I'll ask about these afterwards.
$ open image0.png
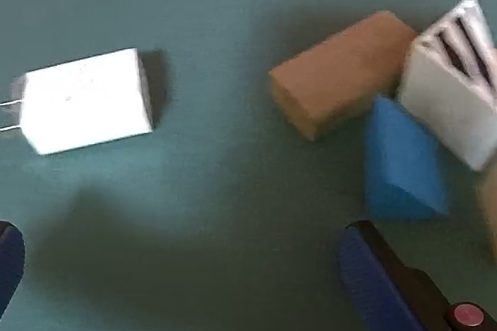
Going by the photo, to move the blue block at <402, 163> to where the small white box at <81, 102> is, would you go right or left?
left
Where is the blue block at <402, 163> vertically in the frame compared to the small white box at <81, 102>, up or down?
down
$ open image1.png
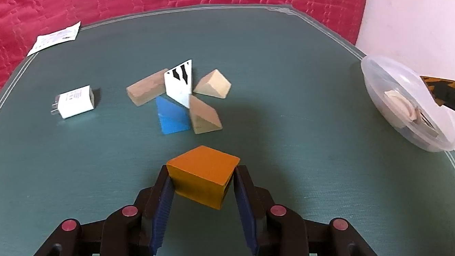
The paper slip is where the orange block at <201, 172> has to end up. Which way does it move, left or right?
left
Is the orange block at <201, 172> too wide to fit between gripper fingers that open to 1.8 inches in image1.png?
no
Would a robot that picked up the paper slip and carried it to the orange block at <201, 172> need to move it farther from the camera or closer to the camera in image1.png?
closer
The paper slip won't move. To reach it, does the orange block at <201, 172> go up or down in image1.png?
up
